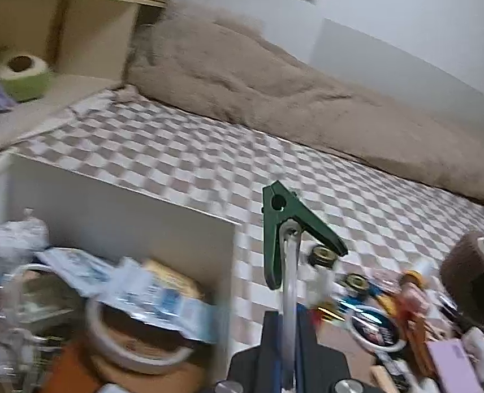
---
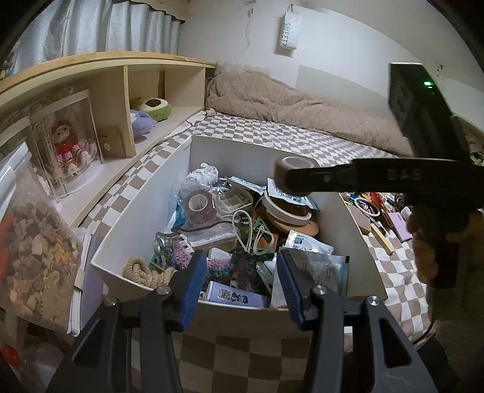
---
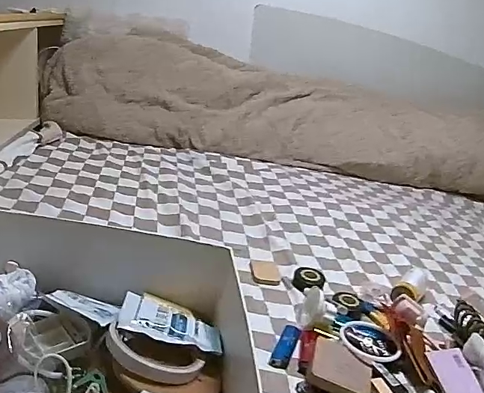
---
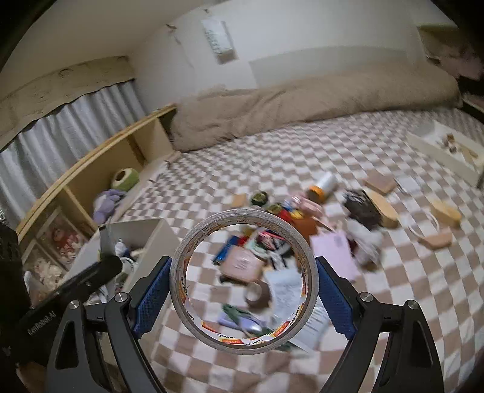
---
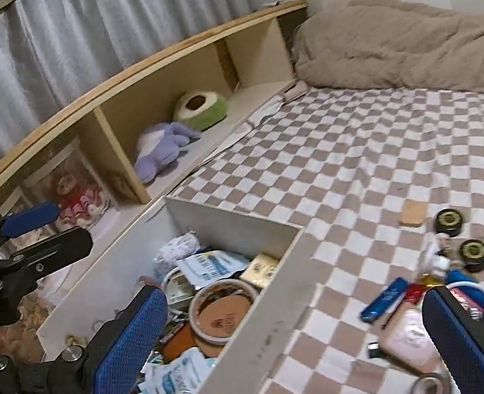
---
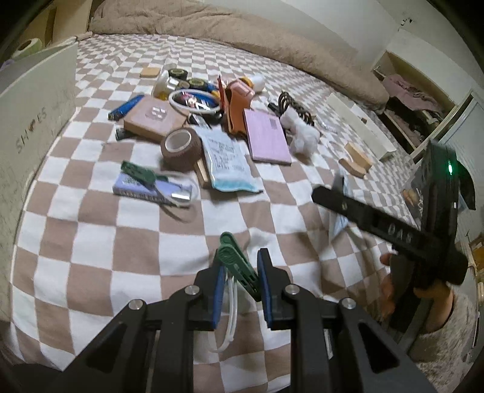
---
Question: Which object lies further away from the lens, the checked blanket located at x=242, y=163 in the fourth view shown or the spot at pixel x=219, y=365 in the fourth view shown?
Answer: The farther one is the checked blanket located at x=242, y=163 in the fourth view shown.

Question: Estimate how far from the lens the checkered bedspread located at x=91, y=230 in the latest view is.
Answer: Its depth is about 11.9 cm.

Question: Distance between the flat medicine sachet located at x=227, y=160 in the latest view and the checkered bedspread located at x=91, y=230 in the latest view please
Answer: About 15.8 cm, straight-line.

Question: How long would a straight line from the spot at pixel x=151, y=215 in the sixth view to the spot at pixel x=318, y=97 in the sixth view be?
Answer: 72.7 cm

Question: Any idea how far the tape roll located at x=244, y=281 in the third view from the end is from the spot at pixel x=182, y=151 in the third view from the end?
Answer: Close to 92.7 cm.

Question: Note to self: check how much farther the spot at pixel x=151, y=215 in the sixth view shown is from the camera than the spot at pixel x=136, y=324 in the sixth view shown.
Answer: Looks like 9.8 cm.

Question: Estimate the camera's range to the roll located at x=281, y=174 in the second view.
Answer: Somewhere near 15.5 cm.

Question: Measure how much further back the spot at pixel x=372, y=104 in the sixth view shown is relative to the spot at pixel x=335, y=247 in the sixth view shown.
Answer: Estimated 71.3 cm.

